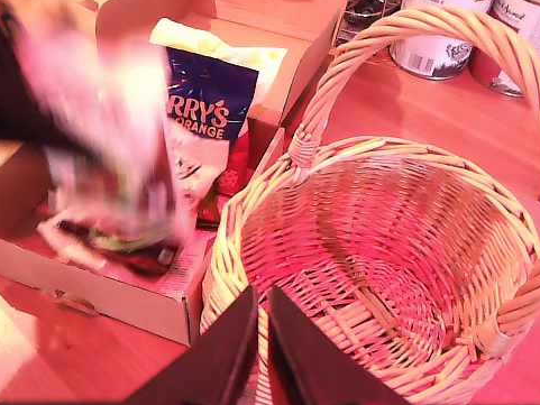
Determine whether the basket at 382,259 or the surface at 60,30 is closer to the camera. surface at 60,30
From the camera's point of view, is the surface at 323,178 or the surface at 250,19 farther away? surface at 250,19
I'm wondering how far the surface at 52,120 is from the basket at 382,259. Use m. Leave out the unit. 0.271
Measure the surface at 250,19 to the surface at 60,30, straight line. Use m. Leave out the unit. 0.342
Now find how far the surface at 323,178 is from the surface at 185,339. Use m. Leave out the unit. 0.153
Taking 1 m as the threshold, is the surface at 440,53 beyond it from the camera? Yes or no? no
